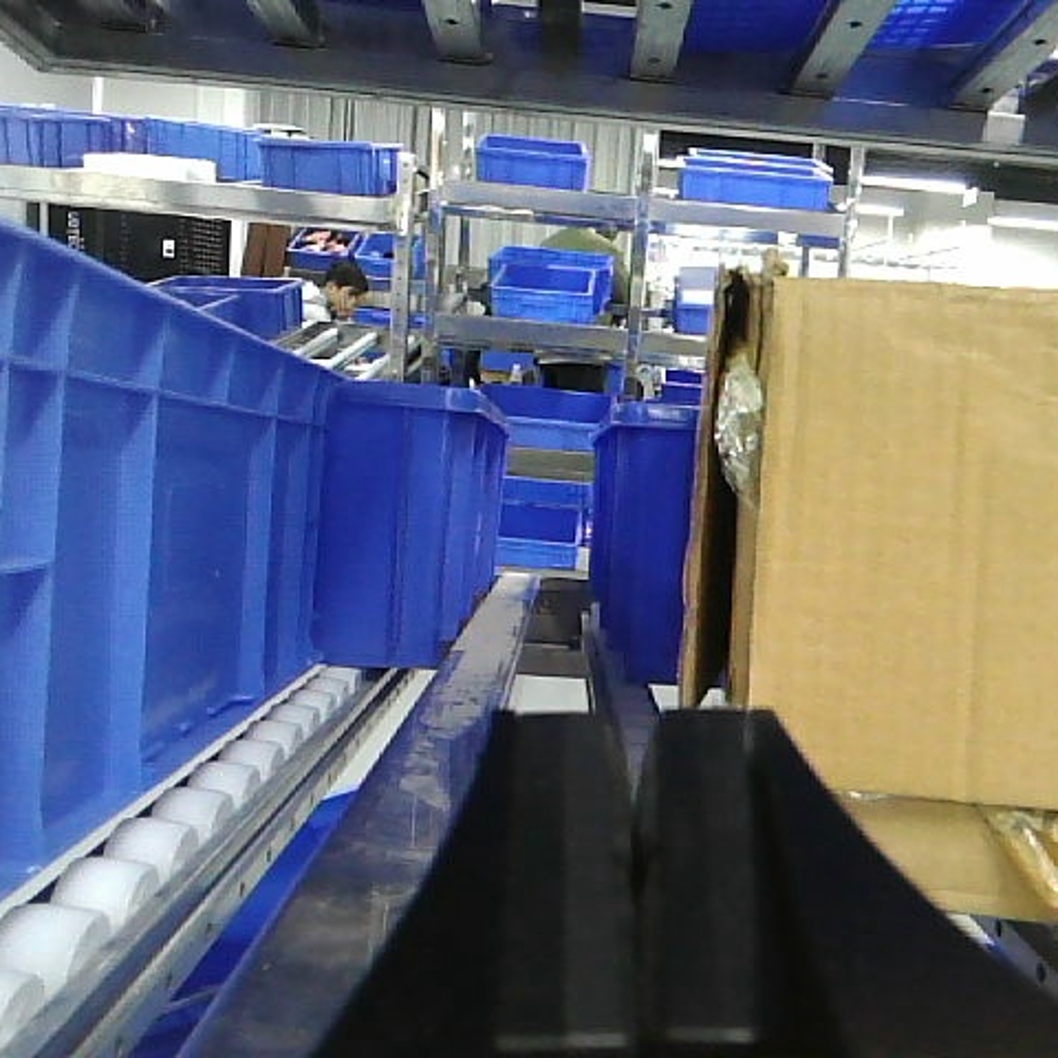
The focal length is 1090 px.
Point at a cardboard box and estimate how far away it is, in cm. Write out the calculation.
Position in the image: (1028, 554)
Edges: (1004, 914), (1031, 291)
Span in pixels = sqrt((1031 - 1004)^2 + (914 - 291)^2) = 624 px
Real span: about 19.8 cm
Distance = focal length * real span / span in pixels = 1090 * 19.8 / 624 = 34.6 cm
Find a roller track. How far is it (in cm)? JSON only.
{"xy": [126, 862], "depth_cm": 33.8}
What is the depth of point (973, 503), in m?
0.343
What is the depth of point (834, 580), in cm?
34.6
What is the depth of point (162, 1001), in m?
0.336
